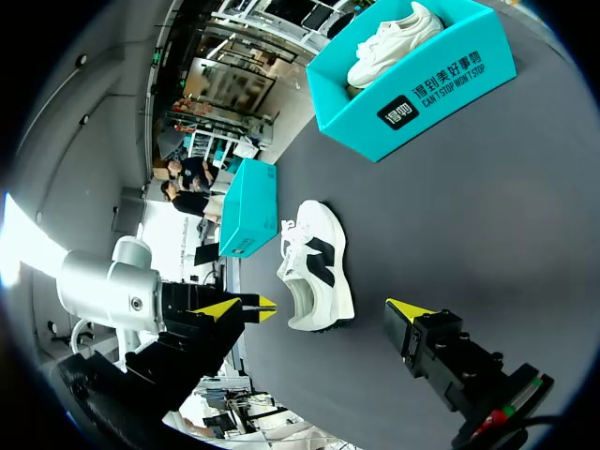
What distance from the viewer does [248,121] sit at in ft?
9.97

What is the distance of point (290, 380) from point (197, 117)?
3530 mm

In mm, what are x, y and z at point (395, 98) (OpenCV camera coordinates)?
(115, -190, 219)

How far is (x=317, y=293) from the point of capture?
0.34 metres

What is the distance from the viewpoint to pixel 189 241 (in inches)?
153.22

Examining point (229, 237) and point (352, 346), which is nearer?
point (352, 346)

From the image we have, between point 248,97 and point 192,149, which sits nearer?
point 192,149

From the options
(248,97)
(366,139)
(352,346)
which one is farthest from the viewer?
(248,97)

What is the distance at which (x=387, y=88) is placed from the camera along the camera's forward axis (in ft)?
0.67

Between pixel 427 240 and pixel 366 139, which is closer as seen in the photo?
pixel 427 240

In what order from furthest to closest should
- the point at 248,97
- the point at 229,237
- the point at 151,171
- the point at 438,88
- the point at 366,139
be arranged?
the point at 248,97 > the point at 151,171 > the point at 229,237 > the point at 366,139 > the point at 438,88

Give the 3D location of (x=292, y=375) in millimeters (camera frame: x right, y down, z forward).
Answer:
(-72, 462, 504)

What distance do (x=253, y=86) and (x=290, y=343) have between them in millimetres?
5707

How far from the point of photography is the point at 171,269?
3.47m

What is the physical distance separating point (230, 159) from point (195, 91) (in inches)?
102.34

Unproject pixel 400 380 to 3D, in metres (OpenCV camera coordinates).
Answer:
(0.149, 0.259, 0.245)

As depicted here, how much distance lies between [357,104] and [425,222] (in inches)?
8.02

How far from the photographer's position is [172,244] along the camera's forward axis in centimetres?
368.4

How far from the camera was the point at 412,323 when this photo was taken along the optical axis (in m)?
0.07

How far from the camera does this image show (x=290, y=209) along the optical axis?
62.6cm

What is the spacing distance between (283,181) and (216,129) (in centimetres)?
302.4

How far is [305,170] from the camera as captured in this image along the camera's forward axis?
1.912 ft

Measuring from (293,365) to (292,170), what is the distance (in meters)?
0.64
